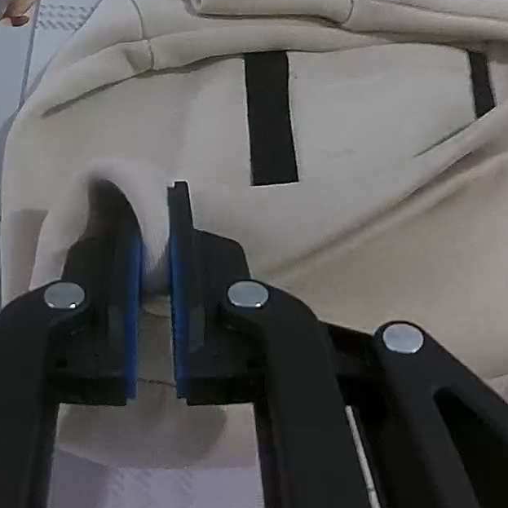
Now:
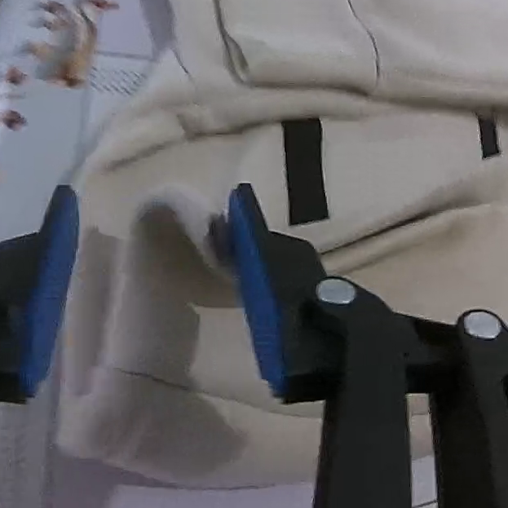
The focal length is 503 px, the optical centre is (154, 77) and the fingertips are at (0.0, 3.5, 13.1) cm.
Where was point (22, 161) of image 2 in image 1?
out of view
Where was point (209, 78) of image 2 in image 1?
[160, 10]
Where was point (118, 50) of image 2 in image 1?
out of view
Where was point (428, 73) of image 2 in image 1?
[409, 1]
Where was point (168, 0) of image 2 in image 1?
out of view
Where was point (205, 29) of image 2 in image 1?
out of view
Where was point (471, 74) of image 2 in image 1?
[459, 3]
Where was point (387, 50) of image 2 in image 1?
out of view
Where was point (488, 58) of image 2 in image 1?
out of view
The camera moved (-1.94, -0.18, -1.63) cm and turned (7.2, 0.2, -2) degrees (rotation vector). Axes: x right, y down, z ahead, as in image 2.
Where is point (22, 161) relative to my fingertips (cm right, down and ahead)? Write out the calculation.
Match in image 1: out of view, so can't triangulate
Depth ≈ 18.7 cm
Right of the camera ≈ -5.1 cm
Down from the camera ≈ 3.2 cm
Offset = (right, down, depth) - fingertips = (-5.1, 3.2, 18.7) - (0.0, 3.5, 13.1) = (-5.1, -0.3, 5.6) cm
Between the fingers? no
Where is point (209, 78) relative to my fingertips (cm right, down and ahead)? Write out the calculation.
Match in image 1: (160, 10)
Lens distortion: small
With the camera's turn undone = (160, 10) rotated by (-7.2, -0.2, 2) degrees = (159, 74)
Disparity in x = 159 - 209 = -50 px
Pixels from centre = 159 - 154 = 5 px
Depth = (focal length · move right - pixels from centre · move ahead) / disparity = (503 · (-1.94) - 5 · (-1.63)) / (-50) = (-975.82 - (-8.15)) / (-50) = -967.67 / (-50) = 19.4 cm
Right of the camera = (x - centre x) · depth / focal length = (209 - 154) · 19.4 / 503 = 2.1 cm
Down from the camera = (y - centre y) · depth / focal length = (78 - 77) · 19.4 / 503 = 0.0 cm
Offset = (right, down, depth) - fingertips = (2.1, 0.0, 19.4) - (0.0, 3.5, 13.1) = (2.1, -3.5, 6.3) cm
Between the fingers? no
